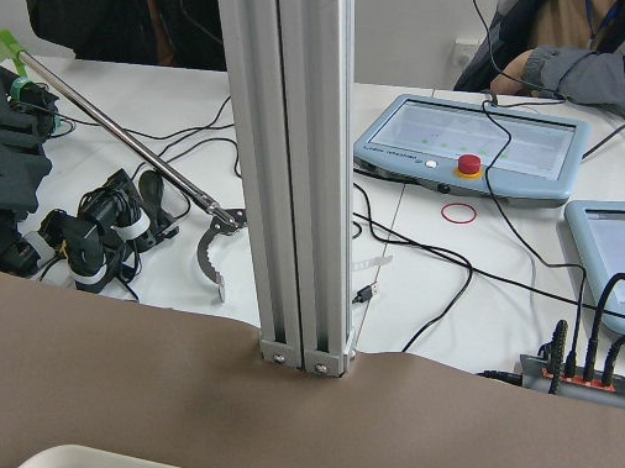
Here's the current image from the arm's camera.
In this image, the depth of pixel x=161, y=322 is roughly 47.0 centimeters.
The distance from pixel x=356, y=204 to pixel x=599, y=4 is 67.4 centimeters.
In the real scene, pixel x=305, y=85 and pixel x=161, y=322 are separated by 26.5 centimeters, point to point.
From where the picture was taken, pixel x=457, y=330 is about 59.3 centimeters away.
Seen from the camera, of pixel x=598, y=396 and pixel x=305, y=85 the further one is pixel x=598, y=396.
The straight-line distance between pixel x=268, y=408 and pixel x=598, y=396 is 28.1 centimeters.
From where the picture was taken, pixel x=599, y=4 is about 105.2 centimeters away.
